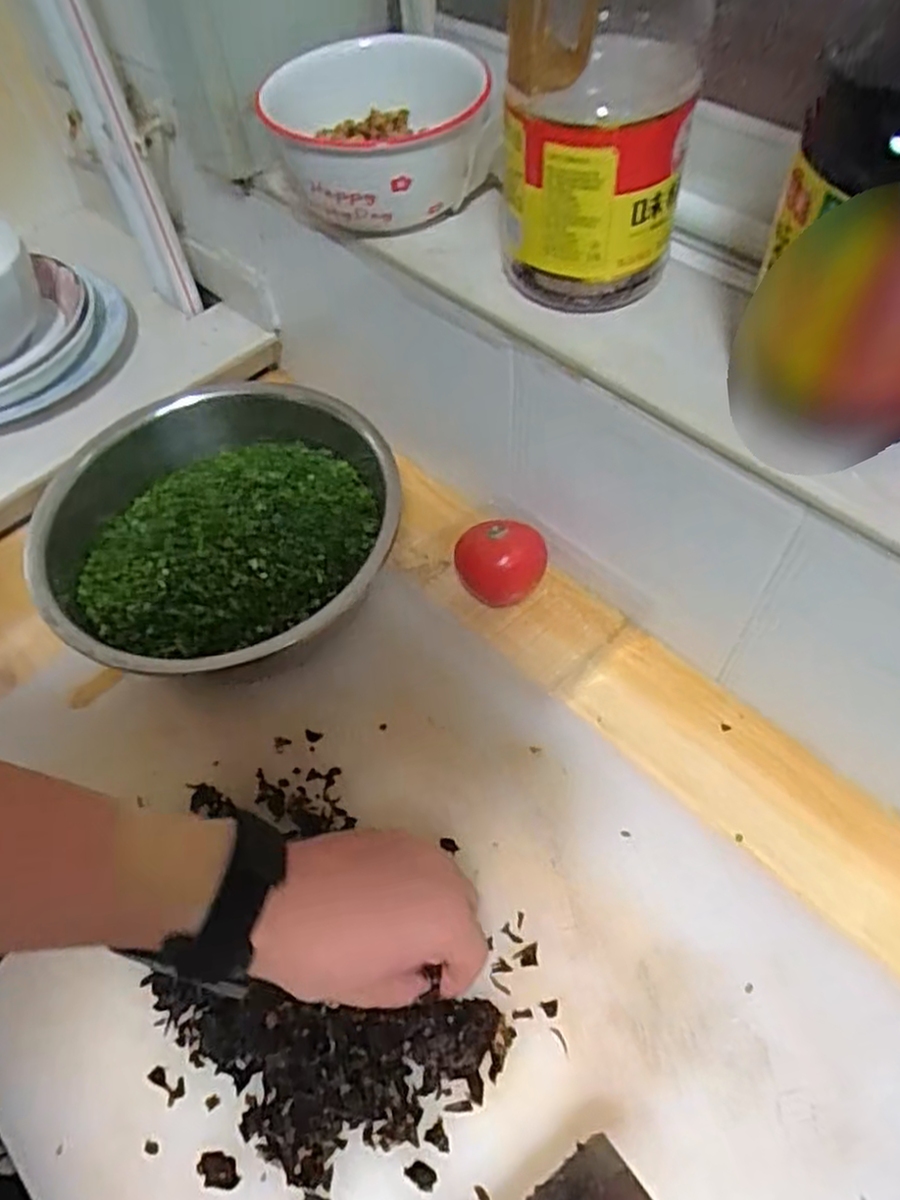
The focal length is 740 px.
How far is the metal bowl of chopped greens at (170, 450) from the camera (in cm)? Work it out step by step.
Edges: (28, 525), (399, 525)
Real size: about 27.4 cm
Size in the image = 399 - 28 = 371 px
Depth = focal length * real size / size in the image = 740 * 27.4 / 371 = 54.7 cm
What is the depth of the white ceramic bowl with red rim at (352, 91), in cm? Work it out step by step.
Edges: (256, 116), (497, 116)
Real size: about 16.0 cm
Size in the image = 497 - 256 = 241 px
Depth = focal length * real size / size in the image = 740 * 16.0 / 241 = 49.1 cm
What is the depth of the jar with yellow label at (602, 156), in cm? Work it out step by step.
Edges: (614, 33), (562, 311)
Real size: about 15.3 cm
Size in the image = sqrt((614 - 562)^2 + (311 - 33)^2) = 283 px
Depth = focal length * real size / size in the image = 740 * 15.3 / 283 = 40.0 cm
